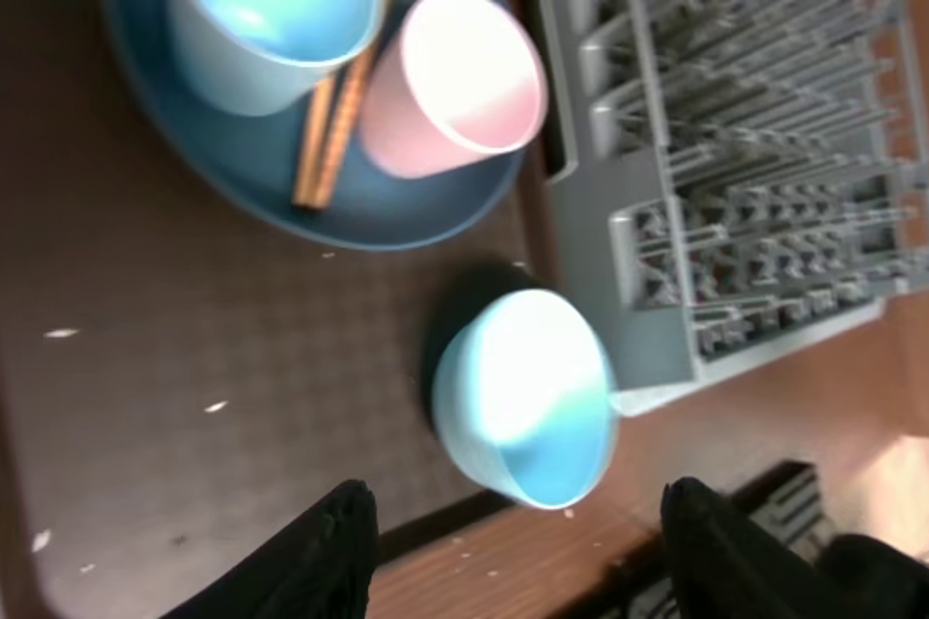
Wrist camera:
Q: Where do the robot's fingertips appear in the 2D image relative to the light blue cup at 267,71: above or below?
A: Below.
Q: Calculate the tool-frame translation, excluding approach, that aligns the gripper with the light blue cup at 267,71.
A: Left 9.5 cm, up 6.1 cm.
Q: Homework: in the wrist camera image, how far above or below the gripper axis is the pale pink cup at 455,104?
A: Up 4.0 cm.
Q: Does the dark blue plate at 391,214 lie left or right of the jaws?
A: Left.
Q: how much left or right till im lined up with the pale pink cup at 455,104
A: Left 3.2 cm.
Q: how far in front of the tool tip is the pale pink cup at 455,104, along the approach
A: 24.6 cm.
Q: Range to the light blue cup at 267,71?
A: 21.4 cm.
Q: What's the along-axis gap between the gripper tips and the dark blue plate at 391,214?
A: 22.6 cm.
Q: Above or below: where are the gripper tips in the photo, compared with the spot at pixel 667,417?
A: Below.
